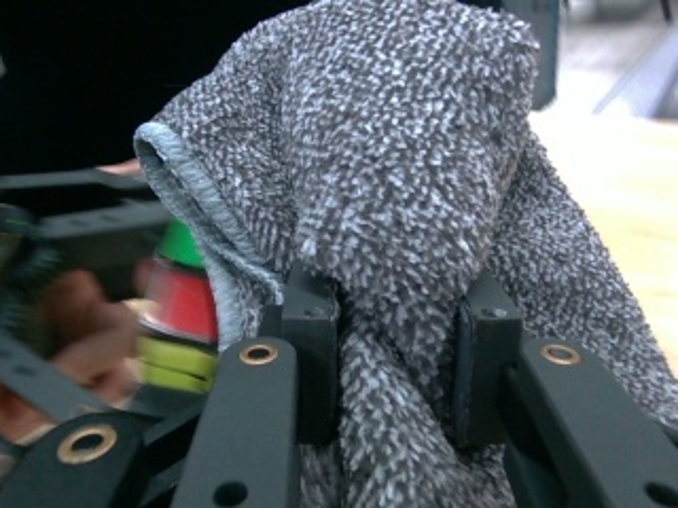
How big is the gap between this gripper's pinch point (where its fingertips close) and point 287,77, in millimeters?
55

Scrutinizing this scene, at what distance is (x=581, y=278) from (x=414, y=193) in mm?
61

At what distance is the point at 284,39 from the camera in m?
0.119

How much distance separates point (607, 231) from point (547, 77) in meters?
1.703

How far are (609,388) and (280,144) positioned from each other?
8.2 cm

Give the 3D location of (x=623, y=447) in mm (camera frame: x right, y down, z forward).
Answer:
(33, 23, 53)

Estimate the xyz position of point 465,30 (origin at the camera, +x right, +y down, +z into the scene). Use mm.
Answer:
(28, -50, 101)

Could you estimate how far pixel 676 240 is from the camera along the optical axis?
12.07 inches

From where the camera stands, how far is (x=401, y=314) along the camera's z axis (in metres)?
0.081

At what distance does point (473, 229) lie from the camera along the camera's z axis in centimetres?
8.5

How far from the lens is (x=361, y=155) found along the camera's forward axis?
89 millimetres

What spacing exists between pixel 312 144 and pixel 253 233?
0.023 metres

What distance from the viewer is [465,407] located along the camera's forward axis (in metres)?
0.078

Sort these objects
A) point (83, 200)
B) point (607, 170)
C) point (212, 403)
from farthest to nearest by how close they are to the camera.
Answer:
point (607, 170)
point (83, 200)
point (212, 403)

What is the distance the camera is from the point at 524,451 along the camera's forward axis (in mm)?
67

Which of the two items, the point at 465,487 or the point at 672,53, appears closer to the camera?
the point at 465,487

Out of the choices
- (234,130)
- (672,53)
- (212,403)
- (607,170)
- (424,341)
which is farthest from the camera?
(672,53)

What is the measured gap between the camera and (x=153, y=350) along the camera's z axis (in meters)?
0.133

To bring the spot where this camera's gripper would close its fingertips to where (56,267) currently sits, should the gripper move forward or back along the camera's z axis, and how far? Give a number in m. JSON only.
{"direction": "forward", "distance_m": 0.040}

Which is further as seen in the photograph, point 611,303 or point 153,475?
point 611,303

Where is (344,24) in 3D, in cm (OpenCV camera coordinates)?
(0.1, -5.5, 11.1)

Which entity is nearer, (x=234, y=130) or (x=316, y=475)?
(x=316, y=475)

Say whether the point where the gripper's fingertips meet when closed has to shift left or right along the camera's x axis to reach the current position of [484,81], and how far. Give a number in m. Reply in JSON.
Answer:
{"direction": "right", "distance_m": 0.020}

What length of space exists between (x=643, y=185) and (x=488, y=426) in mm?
366

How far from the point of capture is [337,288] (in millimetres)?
85

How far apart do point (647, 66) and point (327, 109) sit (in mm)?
2445

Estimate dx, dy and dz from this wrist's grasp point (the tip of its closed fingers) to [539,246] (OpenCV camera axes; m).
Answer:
(0.041, -0.008, 0.005)
